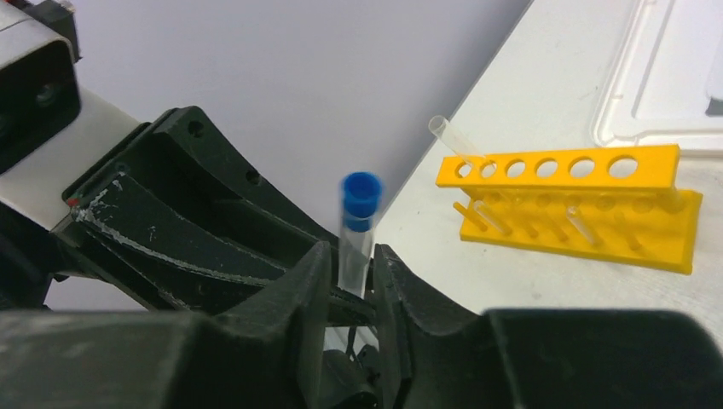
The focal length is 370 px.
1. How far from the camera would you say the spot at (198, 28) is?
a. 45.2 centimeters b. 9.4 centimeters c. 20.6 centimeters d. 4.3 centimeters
a
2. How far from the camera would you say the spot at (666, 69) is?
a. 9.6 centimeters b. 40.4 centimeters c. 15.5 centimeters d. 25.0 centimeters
b
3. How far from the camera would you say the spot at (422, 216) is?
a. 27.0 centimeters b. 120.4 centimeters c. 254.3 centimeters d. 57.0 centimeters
d
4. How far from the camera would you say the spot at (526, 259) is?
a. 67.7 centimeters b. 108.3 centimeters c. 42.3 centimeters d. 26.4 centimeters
c
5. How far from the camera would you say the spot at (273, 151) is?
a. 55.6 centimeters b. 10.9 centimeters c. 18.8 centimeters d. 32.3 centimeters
a
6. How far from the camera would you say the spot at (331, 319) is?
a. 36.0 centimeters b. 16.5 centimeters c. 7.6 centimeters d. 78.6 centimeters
b
